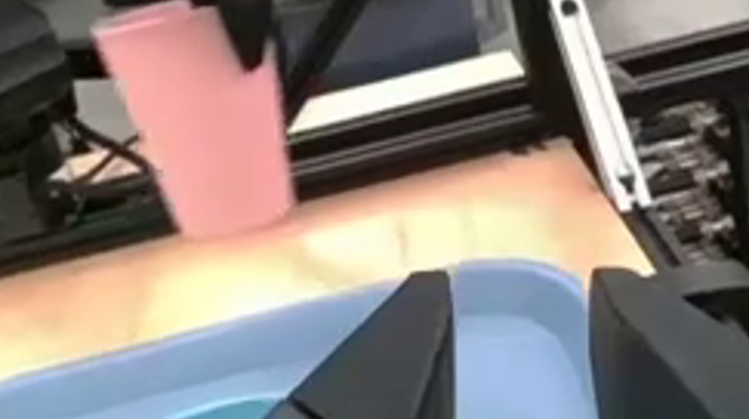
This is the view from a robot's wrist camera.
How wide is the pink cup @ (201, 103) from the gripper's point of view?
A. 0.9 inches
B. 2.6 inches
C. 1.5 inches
B
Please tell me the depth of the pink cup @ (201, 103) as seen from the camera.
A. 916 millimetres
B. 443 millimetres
B
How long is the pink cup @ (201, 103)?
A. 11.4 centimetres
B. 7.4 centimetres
A
